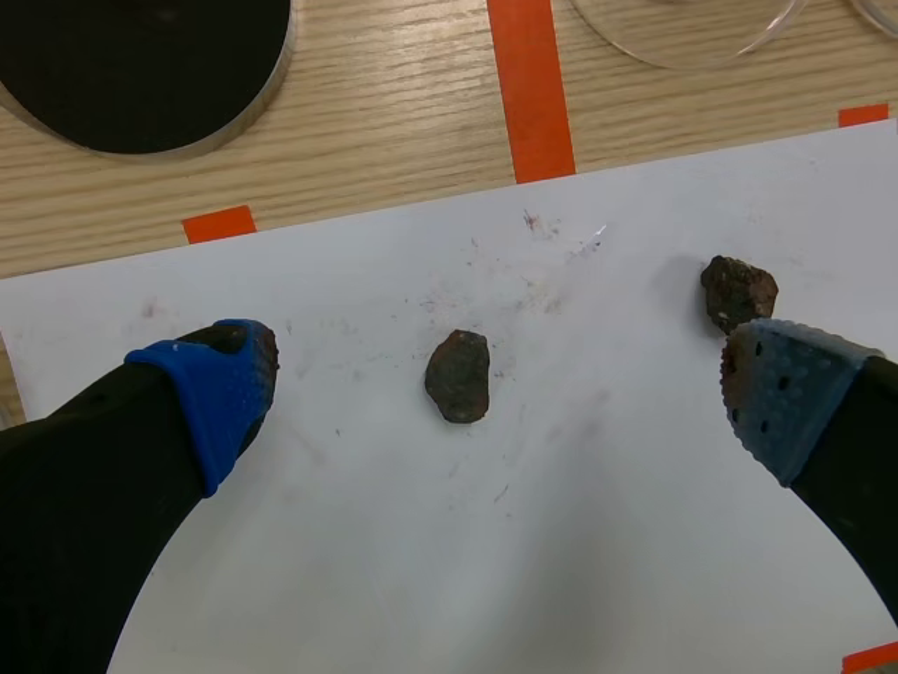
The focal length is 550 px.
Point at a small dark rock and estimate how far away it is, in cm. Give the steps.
Location: (456, 379)
Endpoints: (457, 330), (457, 423)
Apparent size = 423 - 330 = 93 px
Real size: about 2.9 cm
Distance = focal length * real size / apparent size = 550 * 2.9 / 93 = 17.2 cm
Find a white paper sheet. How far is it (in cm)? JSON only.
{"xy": [594, 530], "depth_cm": 19.5}
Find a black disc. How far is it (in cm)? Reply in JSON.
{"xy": [122, 76], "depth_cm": 15.5}
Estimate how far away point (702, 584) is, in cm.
20.4
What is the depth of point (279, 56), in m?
0.160
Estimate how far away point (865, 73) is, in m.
0.189
